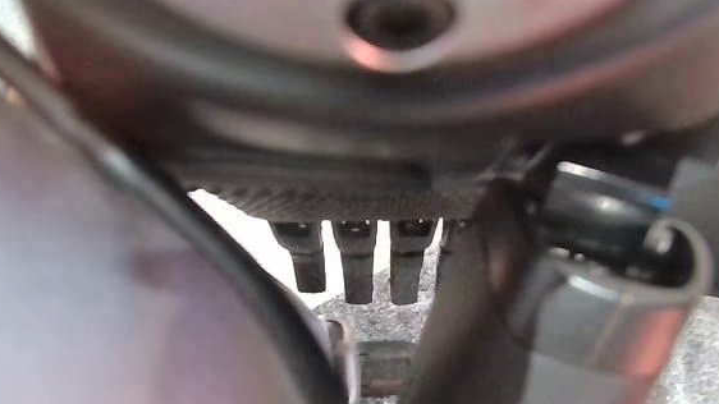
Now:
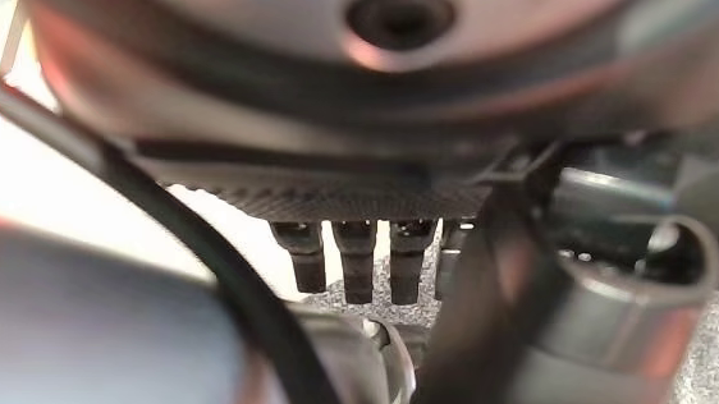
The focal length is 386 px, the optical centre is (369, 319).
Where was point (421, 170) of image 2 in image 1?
on the gripper
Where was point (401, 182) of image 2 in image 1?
on the gripper
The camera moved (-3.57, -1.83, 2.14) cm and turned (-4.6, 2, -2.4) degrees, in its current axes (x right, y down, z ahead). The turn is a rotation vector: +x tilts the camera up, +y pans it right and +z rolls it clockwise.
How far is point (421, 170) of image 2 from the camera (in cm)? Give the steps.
In image 1: it moves with the camera, so can't triangulate
Estimated depth ≈ 6.3 cm
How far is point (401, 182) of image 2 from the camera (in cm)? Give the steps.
In image 1: it moves with the camera, so can't triangulate
Estimated depth ≈ 6.7 cm
